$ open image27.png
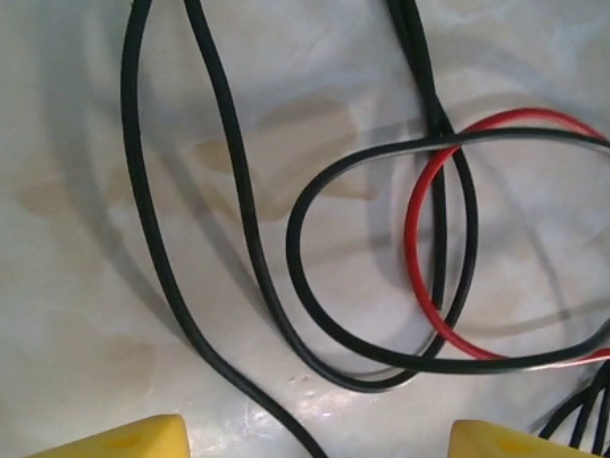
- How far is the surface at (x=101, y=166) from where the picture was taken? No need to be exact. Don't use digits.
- Four inches
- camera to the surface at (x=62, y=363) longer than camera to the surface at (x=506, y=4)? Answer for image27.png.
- No
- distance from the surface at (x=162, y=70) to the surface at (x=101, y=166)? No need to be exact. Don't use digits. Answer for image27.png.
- One inch
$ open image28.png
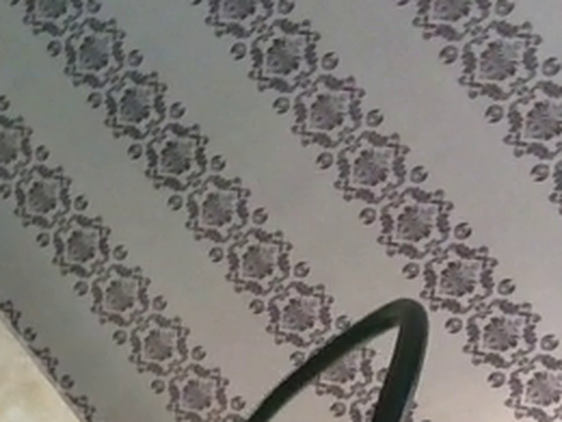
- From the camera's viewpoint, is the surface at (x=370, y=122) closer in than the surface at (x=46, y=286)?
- Yes
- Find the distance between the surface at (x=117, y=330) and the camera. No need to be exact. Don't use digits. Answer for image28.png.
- Thirty-two inches
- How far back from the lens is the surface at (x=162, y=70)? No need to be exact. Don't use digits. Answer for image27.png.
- Four inches
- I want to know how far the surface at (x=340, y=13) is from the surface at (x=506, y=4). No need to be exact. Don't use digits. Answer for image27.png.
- Two inches
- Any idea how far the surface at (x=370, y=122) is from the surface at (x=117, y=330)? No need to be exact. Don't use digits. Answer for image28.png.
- Twelve inches
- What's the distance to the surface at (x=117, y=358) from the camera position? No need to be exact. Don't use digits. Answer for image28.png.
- Thirty-two inches
